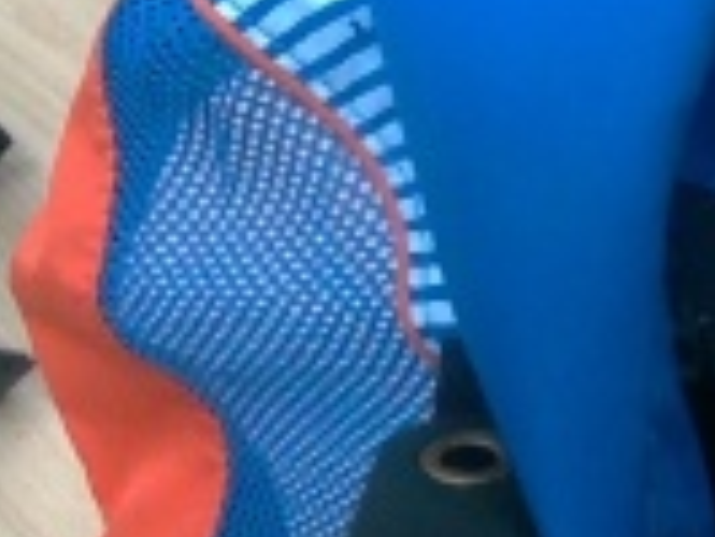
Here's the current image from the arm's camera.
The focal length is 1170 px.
range offset the spot at pixel <83, 40> behind the spot at pixel <266, 534> = 340 millimeters
closest to lens, the spot at pixel <626, 136> or the spot at pixel <368, 120> = the spot at pixel <626, 136>
depth at the spot at pixel <459, 496> = 72 millimeters
the spot at pixel <325, 394> behind the spot at pixel <486, 169> (depth) = 42 millimeters
